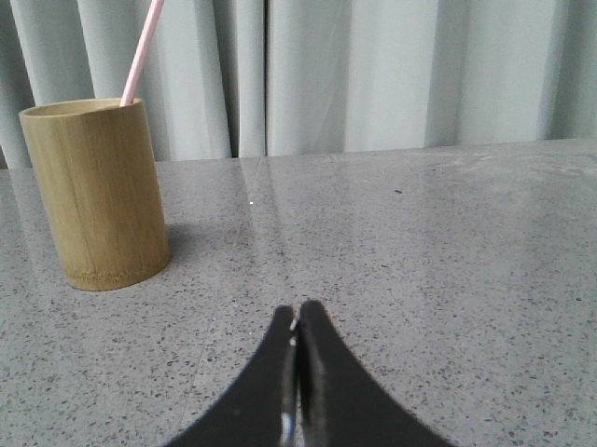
Compared with the chopstick located at (143, 47), is the holder located at (97, 192) farther from the camera?
A. No B. Yes

A.

Who is nearer to the camera, the spot at (353, 152) or the spot at (92, 263)?
A. the spot at (353, 152) B. the spot at (92, 263)

B.

Estimate the true distance between the holder located at (97, 192) and the spot at (353, 152).
A. 30.5 cm B. 21.5 cm C. 43.4 cm D. 61.8 cm

C.

The spot at (427, 323) is less than 20 cm from camera, true?
A. No B. Yes

A.

What's the distance from my viewpoint to the spot at (48, 120)?
A. 13.7 cm B. 28.9 cm C. 6.5 cm

B.

Give me the range from the camera to the spot at (187, 307).
A. 17.1 cm B. 31.0 cm C. 56.2 cm D. 9.4 cm

B.

how much farther is the spot at (365, 250) compared to the spot at (579, 352)
A. 26.9 cm B. 56.7 cm C. 12.8 cm

C.

